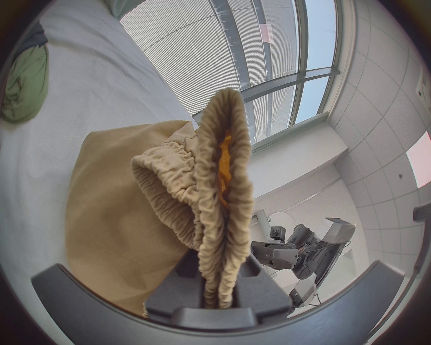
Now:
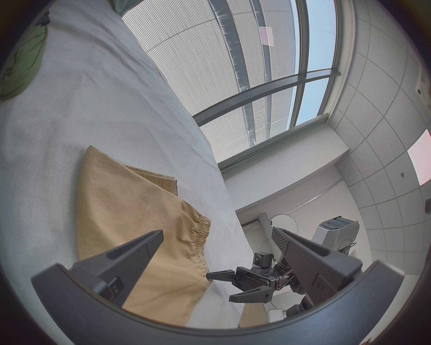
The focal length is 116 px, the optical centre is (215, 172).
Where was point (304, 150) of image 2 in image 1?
[303, 149]
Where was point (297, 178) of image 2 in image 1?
[295, 176]
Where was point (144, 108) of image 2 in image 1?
[146, 116]
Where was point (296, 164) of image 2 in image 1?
[294, 162]
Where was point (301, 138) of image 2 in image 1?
[300, 136]
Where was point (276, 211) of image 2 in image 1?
[274, 209]
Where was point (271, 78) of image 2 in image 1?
[272, 75]
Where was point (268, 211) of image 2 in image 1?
[266, 209]
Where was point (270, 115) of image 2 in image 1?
[269, 114]
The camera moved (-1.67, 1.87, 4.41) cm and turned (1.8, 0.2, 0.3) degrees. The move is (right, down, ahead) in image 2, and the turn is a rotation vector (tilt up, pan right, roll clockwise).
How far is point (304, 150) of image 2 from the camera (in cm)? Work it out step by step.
In image 1: (303, 149)
Lens distortion: too large to triangulate
Depth by eye ≈ 181.5 cm
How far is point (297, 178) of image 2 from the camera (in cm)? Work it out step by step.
In image 1: (295, 176)
Lens distortion: too large to triangulate
Depth by eye ≈ 175.9 cm
